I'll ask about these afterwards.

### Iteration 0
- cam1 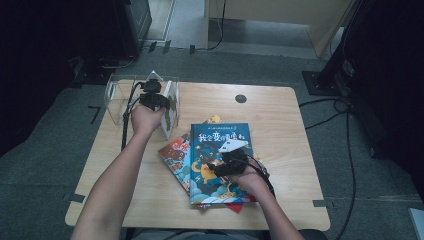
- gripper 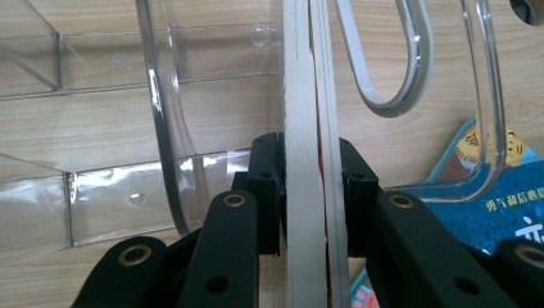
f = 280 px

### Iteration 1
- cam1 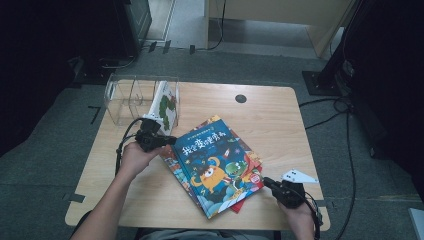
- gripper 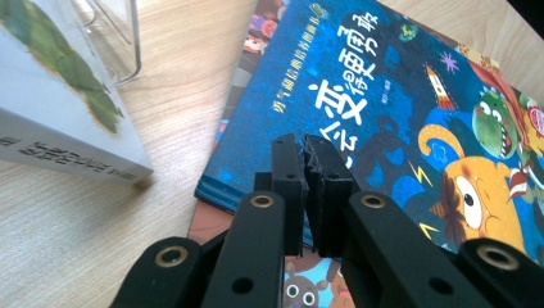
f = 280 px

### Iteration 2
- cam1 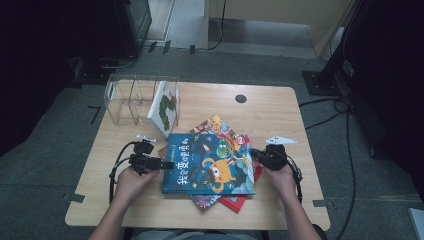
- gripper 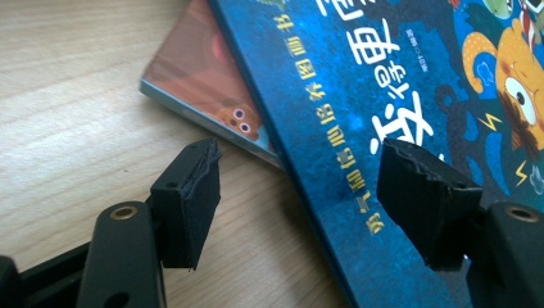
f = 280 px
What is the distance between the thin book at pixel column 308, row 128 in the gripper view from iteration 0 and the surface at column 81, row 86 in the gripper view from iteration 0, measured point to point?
18.1 cm
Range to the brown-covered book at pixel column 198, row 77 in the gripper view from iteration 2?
9.5 cm
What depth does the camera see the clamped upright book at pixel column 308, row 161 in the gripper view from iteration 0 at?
8.2 cm
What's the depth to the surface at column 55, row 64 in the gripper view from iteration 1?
9.7 cm
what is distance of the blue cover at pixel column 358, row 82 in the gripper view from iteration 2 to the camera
10.2 cm
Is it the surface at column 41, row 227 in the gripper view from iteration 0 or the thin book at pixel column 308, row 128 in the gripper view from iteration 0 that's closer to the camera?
the thin book at pixel column 308, row 128 in the gripper view from iteration 0
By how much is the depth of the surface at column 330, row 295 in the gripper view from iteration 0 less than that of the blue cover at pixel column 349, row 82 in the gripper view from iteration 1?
12.0 cm
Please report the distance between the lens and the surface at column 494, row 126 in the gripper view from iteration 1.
23.1 cm
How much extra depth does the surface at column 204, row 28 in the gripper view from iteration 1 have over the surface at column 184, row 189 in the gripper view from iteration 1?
4.6 cm
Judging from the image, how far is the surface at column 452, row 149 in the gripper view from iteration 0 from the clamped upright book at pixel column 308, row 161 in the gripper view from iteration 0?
18.8 cm
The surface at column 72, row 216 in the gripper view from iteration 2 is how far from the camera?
9.1 cm
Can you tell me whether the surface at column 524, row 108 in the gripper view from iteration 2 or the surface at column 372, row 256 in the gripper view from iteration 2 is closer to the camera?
the surface at column 372, row 256 in the gripper view from iteration 2
